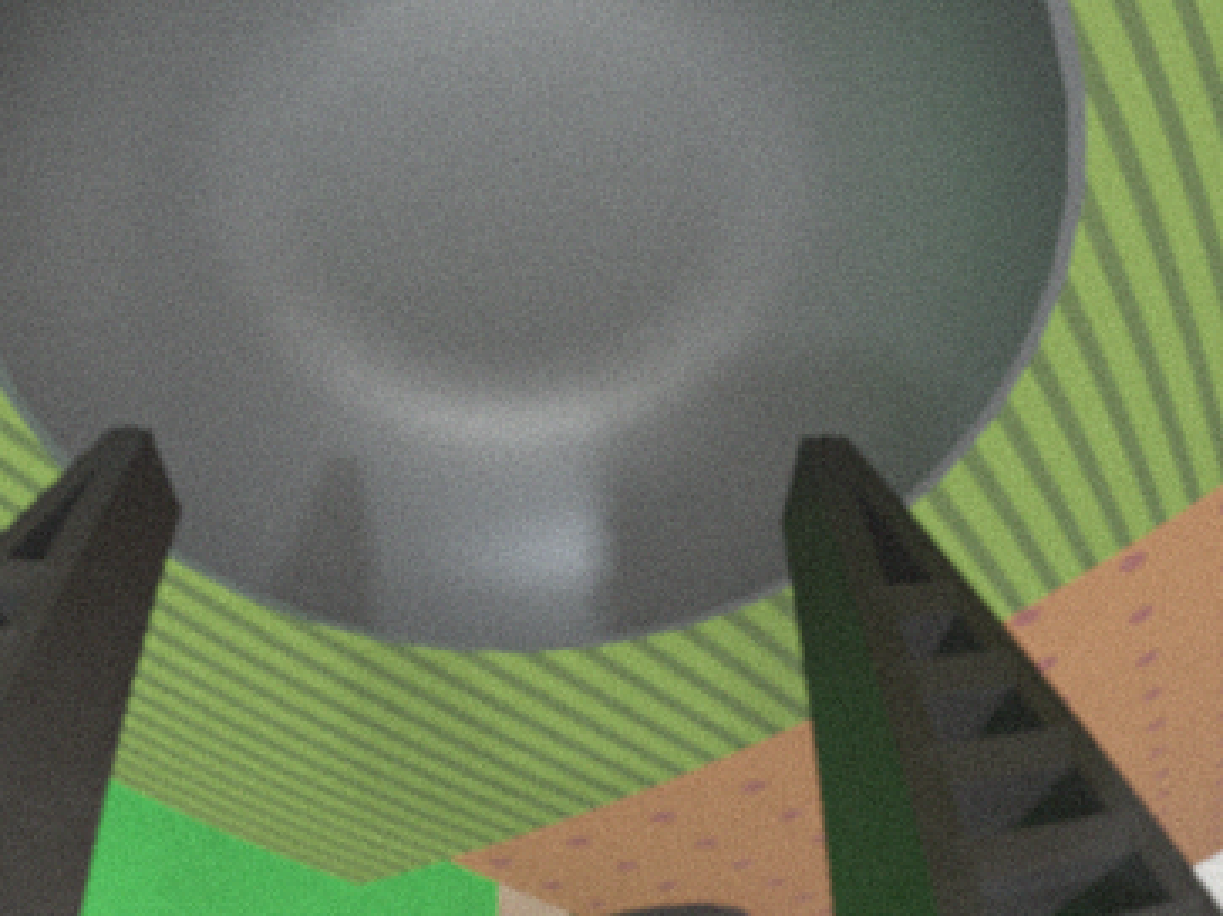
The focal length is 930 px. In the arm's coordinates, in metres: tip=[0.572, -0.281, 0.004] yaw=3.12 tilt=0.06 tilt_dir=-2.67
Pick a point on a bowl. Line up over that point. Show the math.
Bowl: at (507, 126)
Going straight down, the gripper lands at: (481, 200)
Gap right in the picture ≈ 0.005 m
Gap up in the picture ≈ 0.013 m
Picture right, in the arm's axes = (cos(yaw), sin(yaw)) = (cos(3.12), sin(3.12)) = (-1.000, 0.022)
Picture up, in the arm's axes = (-sin(yaw), cos(yaw)) = (-0.022, -1.000)
Move = gap right × picture right + gap up × picture up = 0.005 × (-1.000, 0.022) + 0.013 × (-0.022, -1.000) = (-0.005, -0.013) m
New position = tip + move = (0.572, -0.281) + (-0.005, -0.013) = (0.567, -0.294) m
Distance to move = √((-0.005)² + (-0.013)²) = 0.014 m
Lined up already (within 0.02 m)? 0.014 < 0.02, so yes
